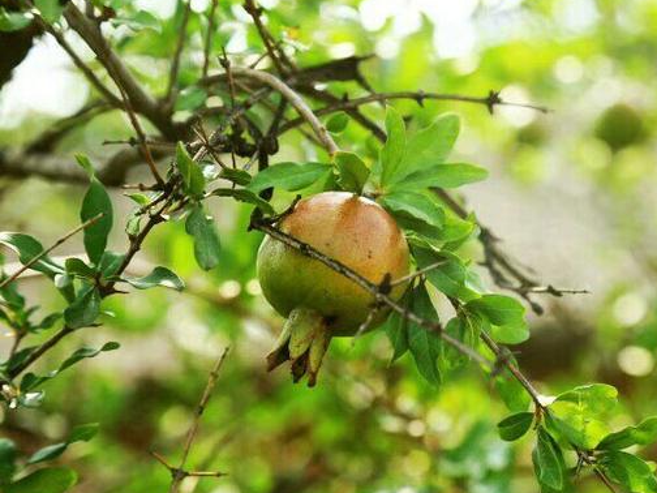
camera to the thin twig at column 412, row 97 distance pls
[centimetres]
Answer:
~72.2 cm.
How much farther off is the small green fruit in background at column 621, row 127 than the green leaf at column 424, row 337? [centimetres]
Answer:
~85.0 cm.
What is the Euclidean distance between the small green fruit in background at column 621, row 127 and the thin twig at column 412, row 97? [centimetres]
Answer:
~78.0 cm.
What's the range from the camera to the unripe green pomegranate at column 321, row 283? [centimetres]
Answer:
~58.3 cm.
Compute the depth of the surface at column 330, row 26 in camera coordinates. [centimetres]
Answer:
~91.1 cm.
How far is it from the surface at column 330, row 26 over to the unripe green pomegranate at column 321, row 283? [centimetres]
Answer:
~37.3 cm.
